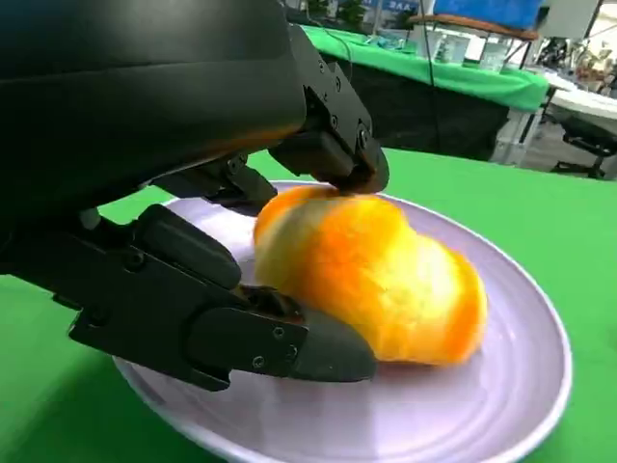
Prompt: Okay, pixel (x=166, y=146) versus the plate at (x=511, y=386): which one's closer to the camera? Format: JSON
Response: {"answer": "pixel (x=166, y=146)"}

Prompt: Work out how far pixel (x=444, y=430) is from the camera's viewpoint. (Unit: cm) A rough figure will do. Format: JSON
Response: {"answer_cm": 13}

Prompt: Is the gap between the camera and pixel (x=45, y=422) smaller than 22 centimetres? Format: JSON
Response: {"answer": true}

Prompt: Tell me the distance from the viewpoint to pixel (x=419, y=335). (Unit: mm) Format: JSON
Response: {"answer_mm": 134}

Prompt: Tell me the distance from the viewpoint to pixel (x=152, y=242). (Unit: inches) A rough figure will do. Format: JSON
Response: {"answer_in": 3}

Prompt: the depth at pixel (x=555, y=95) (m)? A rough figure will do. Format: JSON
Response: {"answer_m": 0.88}

